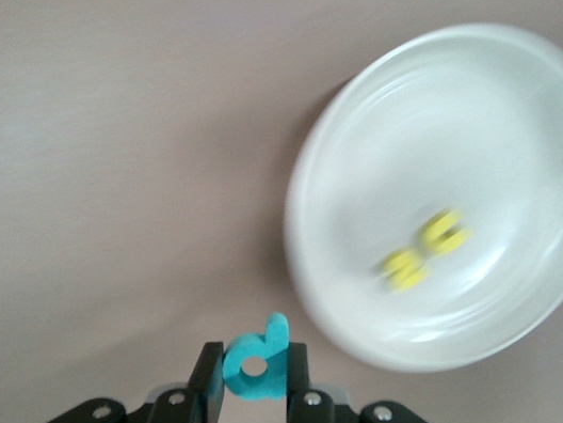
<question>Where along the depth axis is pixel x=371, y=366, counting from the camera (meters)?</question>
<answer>0.28</answer>
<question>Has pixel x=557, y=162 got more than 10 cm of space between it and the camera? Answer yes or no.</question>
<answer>yes</answer>
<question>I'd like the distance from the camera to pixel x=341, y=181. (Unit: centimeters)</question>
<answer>24</answer>
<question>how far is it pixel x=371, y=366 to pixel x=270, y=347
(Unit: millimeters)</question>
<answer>159</answer>
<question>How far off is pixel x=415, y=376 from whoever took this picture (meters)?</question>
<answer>0.29</answer>
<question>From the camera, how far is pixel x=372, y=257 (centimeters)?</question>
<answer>25</answer>
